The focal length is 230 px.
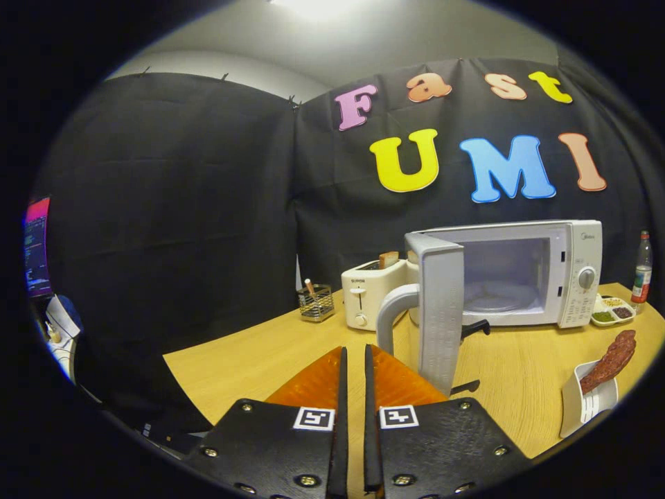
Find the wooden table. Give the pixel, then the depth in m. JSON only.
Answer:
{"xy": [253, 353], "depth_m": 0.409}

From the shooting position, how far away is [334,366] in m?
0.109

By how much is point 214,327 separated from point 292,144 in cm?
109.5

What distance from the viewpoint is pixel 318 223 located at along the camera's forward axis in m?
1.073

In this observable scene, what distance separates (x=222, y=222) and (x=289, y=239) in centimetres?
35.0

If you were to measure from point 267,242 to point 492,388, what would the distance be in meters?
0.955

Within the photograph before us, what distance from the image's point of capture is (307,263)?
1127 millimetres

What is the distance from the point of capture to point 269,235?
977 mm

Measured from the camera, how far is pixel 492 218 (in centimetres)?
64.8

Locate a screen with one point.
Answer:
(37,245)

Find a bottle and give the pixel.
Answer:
(643, 270)

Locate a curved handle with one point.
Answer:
[393, 308]

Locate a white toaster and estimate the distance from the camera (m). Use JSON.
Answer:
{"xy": [372, 291], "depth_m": 0.462}

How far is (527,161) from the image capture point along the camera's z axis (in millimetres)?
534

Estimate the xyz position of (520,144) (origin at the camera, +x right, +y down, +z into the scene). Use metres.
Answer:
(0.685, -0.474, 0.539)

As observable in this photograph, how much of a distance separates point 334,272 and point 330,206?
0.356m

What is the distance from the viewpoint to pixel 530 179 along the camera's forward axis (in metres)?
0.537

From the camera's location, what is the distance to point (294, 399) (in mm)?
77

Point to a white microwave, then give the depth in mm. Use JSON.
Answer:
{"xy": [552, 278], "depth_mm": 246}

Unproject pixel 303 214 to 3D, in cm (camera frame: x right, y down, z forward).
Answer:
(-14.4, -19.8, 110.3)

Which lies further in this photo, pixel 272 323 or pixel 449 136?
pixel 449 136

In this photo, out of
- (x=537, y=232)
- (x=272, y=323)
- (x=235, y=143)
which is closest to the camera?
(x=537, y=232)

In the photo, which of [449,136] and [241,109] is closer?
[449,136]
